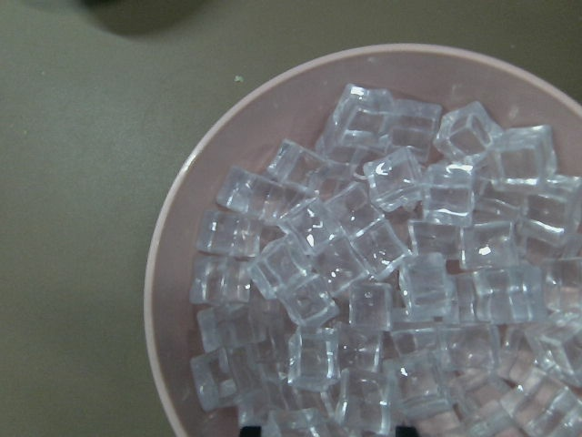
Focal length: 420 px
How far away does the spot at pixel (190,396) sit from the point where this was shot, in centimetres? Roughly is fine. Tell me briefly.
The distance between the lens and the spot at pixel (190,396) is 17 centimetres.

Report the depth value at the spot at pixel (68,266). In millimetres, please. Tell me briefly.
The depth of the spot at pixel (68,266) is 275 millimetres.

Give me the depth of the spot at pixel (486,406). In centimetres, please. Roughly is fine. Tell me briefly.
The camera sees the spot at pixel (486,406) at a depth of 18 centimetres.

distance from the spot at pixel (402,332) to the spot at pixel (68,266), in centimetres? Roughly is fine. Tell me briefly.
The distance from the spot at pixel (402,332) to the spot at pixel (68,266) is 21 centimetres.

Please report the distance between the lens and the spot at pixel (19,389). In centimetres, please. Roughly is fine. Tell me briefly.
The spot at pixel (19,389) sits 26 centimetres from the camera.

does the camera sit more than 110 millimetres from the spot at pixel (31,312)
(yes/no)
Yes.

